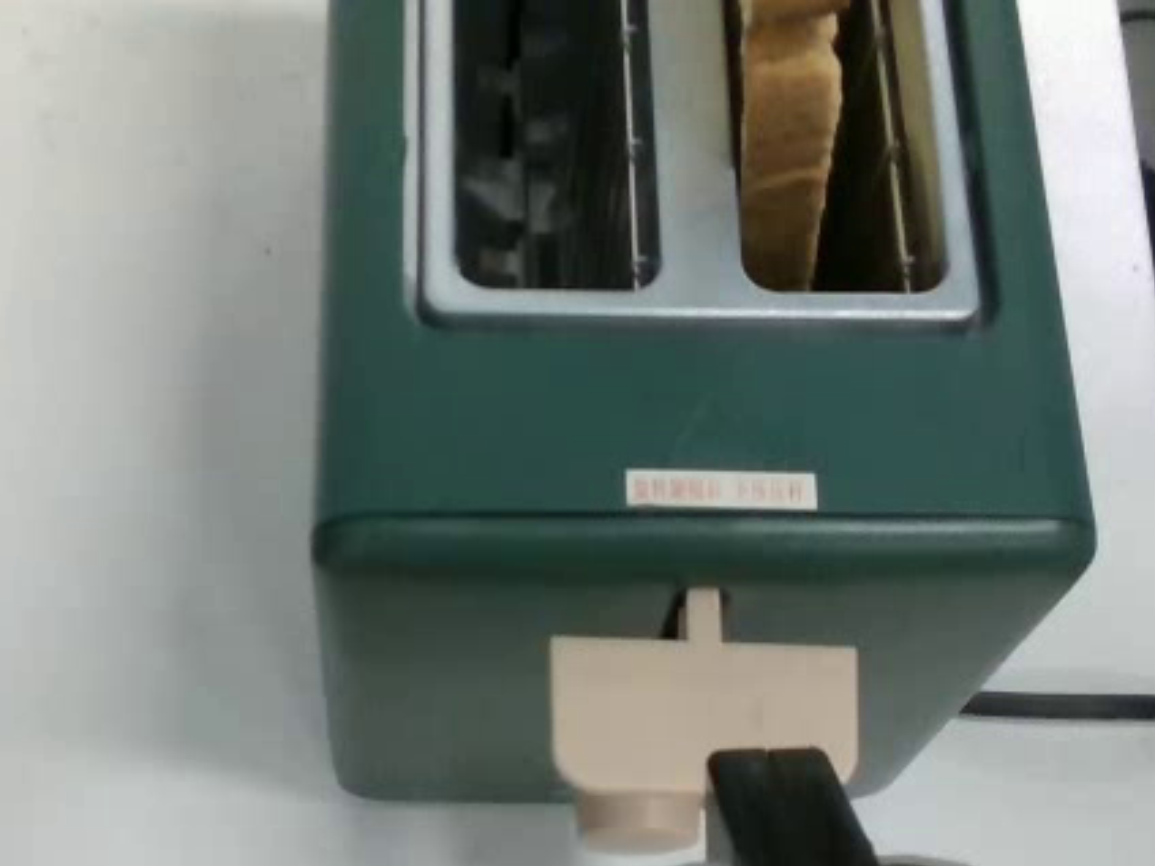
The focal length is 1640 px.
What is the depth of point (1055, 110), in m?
0.480
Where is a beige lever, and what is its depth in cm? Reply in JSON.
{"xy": [644, 709], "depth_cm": 25.3}
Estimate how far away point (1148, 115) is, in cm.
116.0
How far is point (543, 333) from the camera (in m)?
0.265
